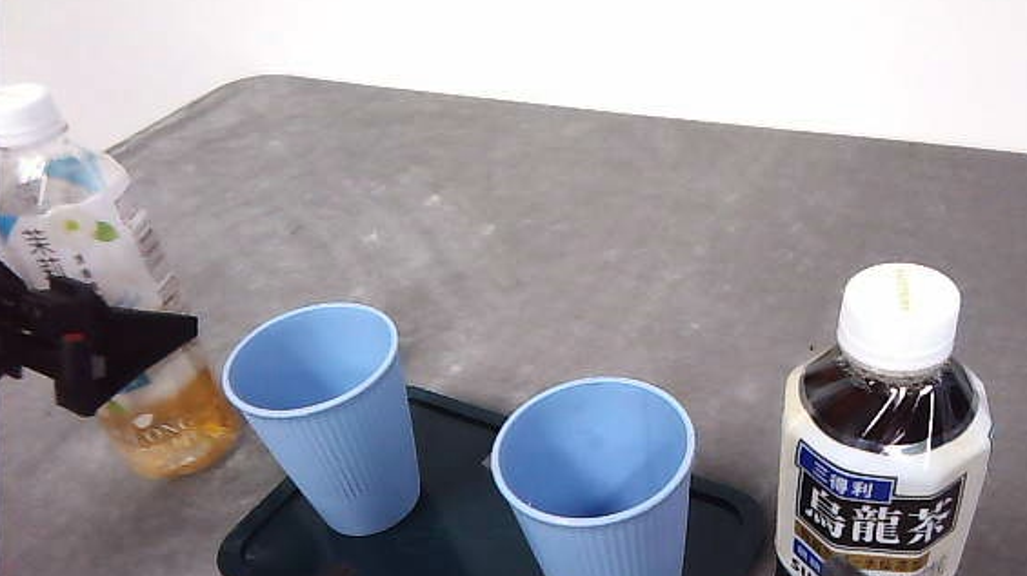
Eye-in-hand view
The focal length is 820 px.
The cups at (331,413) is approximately 7.5 cm in width.
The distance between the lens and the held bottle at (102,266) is 38.3 cm.
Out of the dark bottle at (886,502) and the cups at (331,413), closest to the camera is the dark bottle.
